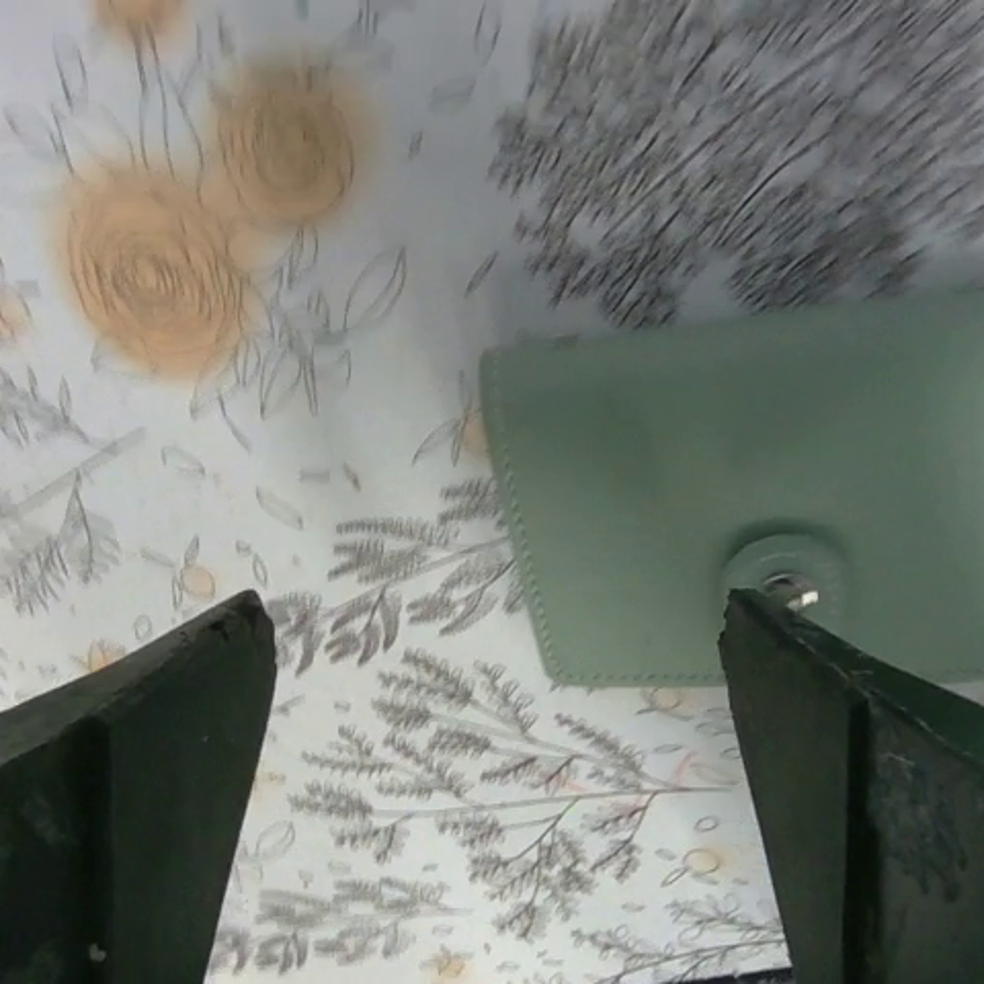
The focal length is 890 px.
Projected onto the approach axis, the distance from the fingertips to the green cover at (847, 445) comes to 0.9 inches.
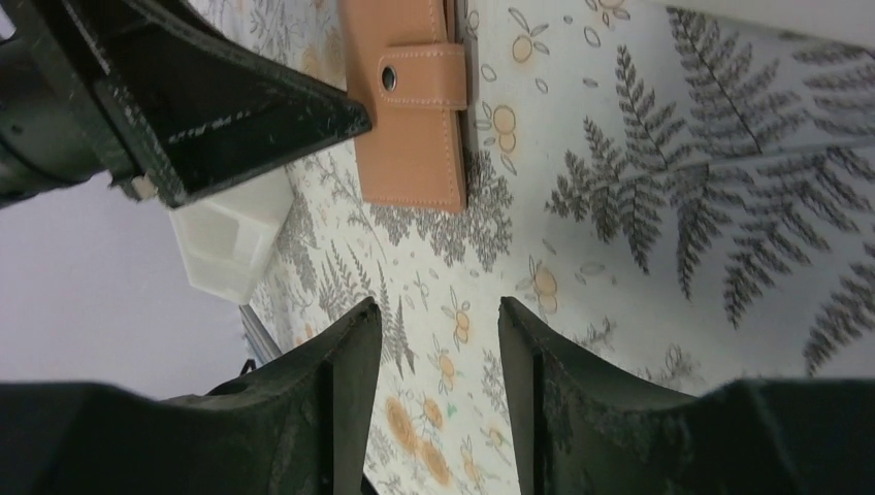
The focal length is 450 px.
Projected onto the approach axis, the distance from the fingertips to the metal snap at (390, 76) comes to 3.3 inches.
